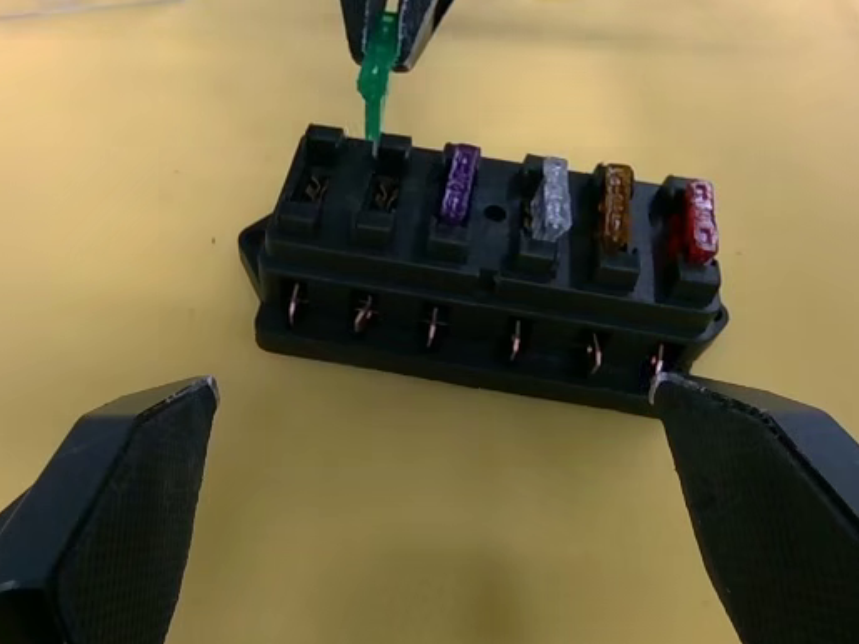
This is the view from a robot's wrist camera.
Operator: Looking from the bottom of the picture upward, is the purple fuse at pixel (466, 154) seen later than the green fuse at pixel (381, 50)?
[A] yes
[B] no
Robot: B
Operator: Which is safer from a crop that removes the top part of the photo, the green fuse at pixel (381, 50) or the purple fuse at pixel (466, 154)?
[A] the purple fuse
[B] the green fuse
Robot: A
